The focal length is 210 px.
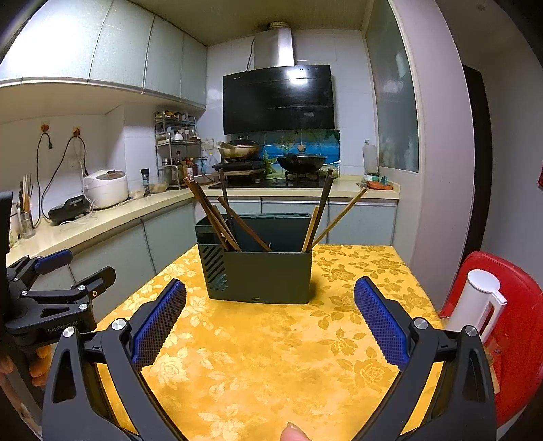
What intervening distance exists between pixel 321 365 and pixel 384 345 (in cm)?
22.8

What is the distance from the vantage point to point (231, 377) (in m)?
0.227

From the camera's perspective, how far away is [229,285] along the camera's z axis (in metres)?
0.392

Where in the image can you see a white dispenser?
[476, 298]

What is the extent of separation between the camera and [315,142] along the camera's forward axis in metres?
1.518

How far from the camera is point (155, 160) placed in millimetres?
1341

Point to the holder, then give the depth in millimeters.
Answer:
(257, 264), 369 millimeters

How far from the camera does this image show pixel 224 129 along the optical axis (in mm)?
1519

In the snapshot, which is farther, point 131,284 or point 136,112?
point 136,112

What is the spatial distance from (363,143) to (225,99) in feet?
3.698

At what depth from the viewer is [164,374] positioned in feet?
0.702

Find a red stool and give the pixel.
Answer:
[520, 325]

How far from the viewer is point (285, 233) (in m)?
0.392

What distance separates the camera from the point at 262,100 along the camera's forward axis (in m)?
1.388

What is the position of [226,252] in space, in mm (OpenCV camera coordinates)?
(-80, 57, 369)

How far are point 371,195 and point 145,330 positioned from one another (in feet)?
3.655

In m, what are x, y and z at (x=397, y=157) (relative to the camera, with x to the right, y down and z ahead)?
(0.718, -0.364, 1.006)

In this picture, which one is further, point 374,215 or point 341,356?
point 374,215

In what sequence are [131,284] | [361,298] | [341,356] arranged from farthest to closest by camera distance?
[131,284] → [341,356] → [361,298]

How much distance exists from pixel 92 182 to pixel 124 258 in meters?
0.519
